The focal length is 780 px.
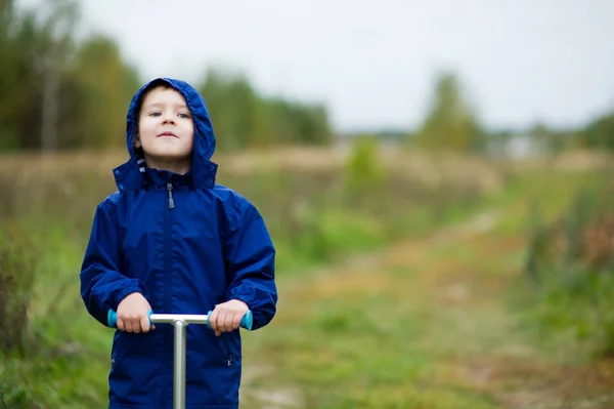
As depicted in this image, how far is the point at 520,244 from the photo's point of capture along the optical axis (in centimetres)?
1439

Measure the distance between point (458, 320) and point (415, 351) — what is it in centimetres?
152

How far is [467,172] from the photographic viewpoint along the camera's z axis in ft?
94.8

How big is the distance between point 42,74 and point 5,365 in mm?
12764

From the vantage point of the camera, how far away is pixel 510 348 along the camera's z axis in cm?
684

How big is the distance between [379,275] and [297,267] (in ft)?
4.25

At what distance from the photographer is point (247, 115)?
2458cm

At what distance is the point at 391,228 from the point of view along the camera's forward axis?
17500mm

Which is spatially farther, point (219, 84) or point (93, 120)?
point (219, 84)

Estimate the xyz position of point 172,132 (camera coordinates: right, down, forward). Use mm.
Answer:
(-470, -250, 2729)

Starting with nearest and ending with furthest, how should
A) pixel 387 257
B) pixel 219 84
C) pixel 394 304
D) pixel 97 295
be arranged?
pixel 97 295, pixel 394 304, pixel 387 257, pixel 219 84

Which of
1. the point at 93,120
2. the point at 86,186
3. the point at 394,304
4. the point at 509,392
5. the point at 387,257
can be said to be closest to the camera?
the point at 509,392

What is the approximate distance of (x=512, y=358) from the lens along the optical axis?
21.2 ft

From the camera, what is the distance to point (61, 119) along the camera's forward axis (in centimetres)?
1706

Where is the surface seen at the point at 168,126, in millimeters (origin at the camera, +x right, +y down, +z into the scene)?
(-483, -271, 2721)

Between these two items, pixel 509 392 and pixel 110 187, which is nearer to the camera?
pixel 509 392

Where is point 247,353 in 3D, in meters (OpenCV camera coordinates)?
(-0.52, 1.28, 6.74)

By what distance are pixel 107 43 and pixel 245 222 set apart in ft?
53.1

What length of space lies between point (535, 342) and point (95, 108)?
13.2 metres

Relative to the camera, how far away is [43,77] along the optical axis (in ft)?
51.7

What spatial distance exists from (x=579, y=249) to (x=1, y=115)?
9675 millimetres

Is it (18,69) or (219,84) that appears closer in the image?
(18,69)

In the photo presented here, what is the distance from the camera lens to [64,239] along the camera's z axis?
336 inches
